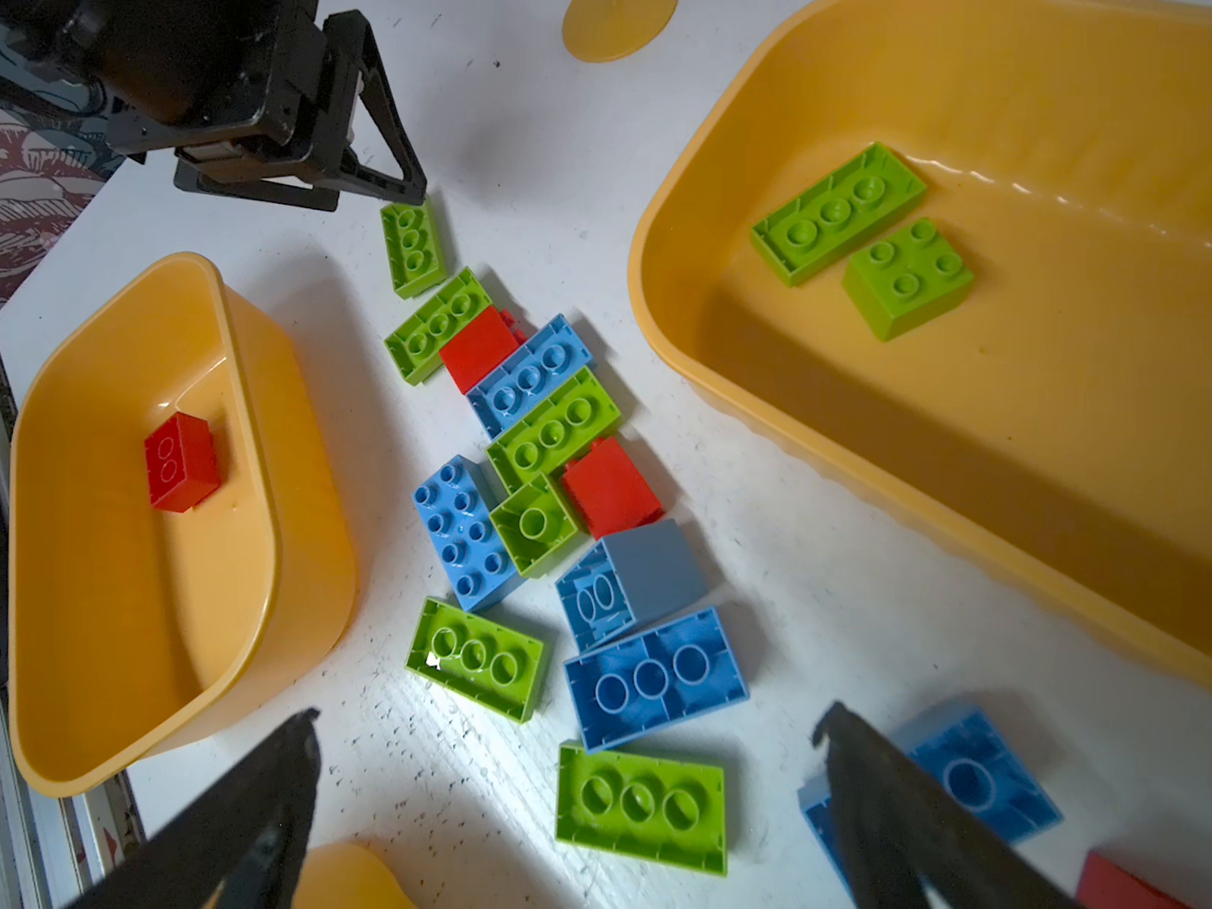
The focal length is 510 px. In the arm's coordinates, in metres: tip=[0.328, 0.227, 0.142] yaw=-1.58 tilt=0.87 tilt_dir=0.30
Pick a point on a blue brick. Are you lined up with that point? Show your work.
Blue brick: at (654, 679)
Going straight down, the gripper lands at: (668, 689)
Gap right in the picture ≈ -0.005 m
Gap up in the picture ≈ 0.003 m
Picture right, in the arm's axes = (cos(yaw), sin(yaw)) = (cos(-1.58), sin(-1.58)) = (-0.009, -1.000)
Picture up, in the arm's axes = (-sin(yaw), cos(yaw)) = (1.000, -0.009)
Move = gap right · picture right + gap up · picture up = -0.005 · (-0.009, -1.000) + 0.003 · (1.000, -0.009) = (0.003, 0.005) m
New position = tip + move = (0.328, 0.227) + (0.003, 0.005) = (0.331, 0.232) m
Length of the move = √(0.003² + 0.005²) = 0.006 m
Lined up (within 0.02 m)? 0.006 < 0.02, so yes
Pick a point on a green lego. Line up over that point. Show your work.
Green lego: at (872, 191)
Going straight down, the gripper lands at: (668, 689)
Gap right in the picture ≈ 0.103 m
Gap up in the picture ≈ 0.189 m
Picture right, in the arm's axes = (cos(yaw), sin(yaw)) = (cos(-1.58), sin(-1.58)) = (-0.009, -1.000)
Picture up, in the arm's axes = (-sin(yaw), cos(yaw)) = (1.000, -0.009)
Move = gap right · picture right + gap up · picture up = 0.103 · (-0.009, -1.000) + 0.189 · (1.000, -0.009) = (0.188, -0.105) m
New position = tip + move = (0.328, 0.227) + (0.188, -0.105) = (0.516, 0.122) m
Length of the move = √(0.188² + (-0.105)²) = 0.215 m
Lined up to begin with (within 0.02 m)? 0.215 ≥ 0.02, so no
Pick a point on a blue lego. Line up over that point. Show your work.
Blue lego: at (554, 354)
Going straight down, the gripper lands at: (668, 689)
Gap right in the picture ≈ -0.048 m
Gap up in the picture ≈ 0.146 m
Picture right, in the arm's axes = (cos(yaw), sin(yaw)) = (cos(-1.58), sin(-1.58)) = (-0.009, -1.000)
Picture up, in the arm's axes = (-sin(yaw), cos(yaw)) = (1.000, -0.009)
Move = gap right · picture right + gap up · picture up = -0.048 · (-0.009, -1.000) + 0.146 · (1.000, -0.009) = (0.146, 0.047) m
New position = tip + move = (0.328, 0.227) + (0.146, 0.047) = (0.474, 0.274) m
Length of the move = √(0.146² + 0.047²) = 0.153 m
Lined up to begin with (within 0.02 m)? 0.153 ≥ 0.02, so no
